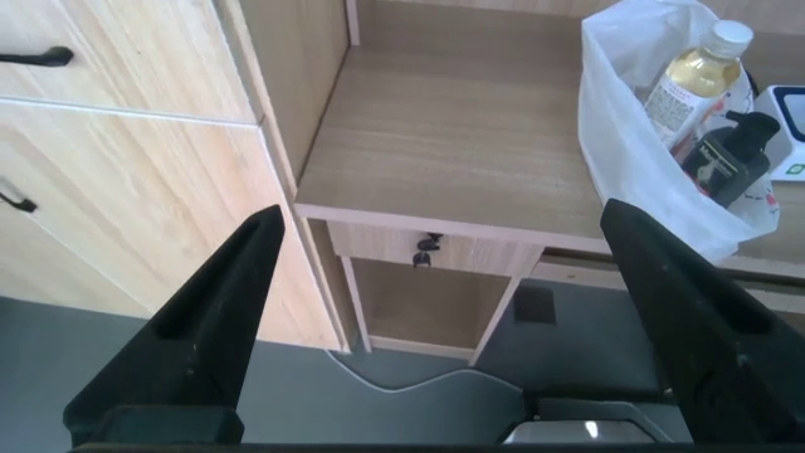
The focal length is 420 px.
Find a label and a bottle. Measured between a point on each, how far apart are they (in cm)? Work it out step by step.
Label: pixel (677, 108), depth ~ 44.8 cm
Bottle: pixel (702, 73), depth ~ 41.9 cm
Offset in the image plane ~ 2.7 cm
Depth offset = 44.8 - 41.9 = 2.9 cm
Total distance = sqrt(offset in the image plane**2 + depth offset**2) = sqrt(2.7**2 + 2.9**2) = 4.0 cm
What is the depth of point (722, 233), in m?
0.392
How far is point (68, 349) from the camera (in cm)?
113.8
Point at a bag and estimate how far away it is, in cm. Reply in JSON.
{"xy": [642, 32], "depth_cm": 54.9}
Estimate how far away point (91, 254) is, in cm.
73.5
